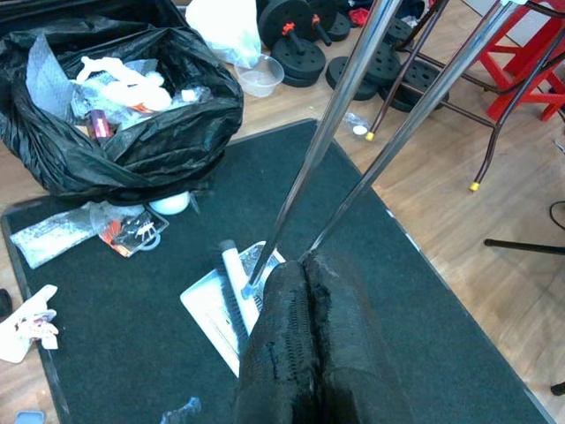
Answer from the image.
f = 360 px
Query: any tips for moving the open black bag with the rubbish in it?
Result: gather the top edges together before lifting so nothing spills out, and watch for anything sharp inside.
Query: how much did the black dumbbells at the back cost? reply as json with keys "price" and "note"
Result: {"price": null, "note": "can't tell the price from a photo"}
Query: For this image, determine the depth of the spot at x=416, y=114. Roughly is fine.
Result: Its depth is about 37 cm.
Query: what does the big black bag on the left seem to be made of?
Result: it looks like thin, shiny plastic.
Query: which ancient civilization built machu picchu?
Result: the inca
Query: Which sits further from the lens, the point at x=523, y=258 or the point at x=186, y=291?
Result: The point at x=523, y=258 lies farther out.
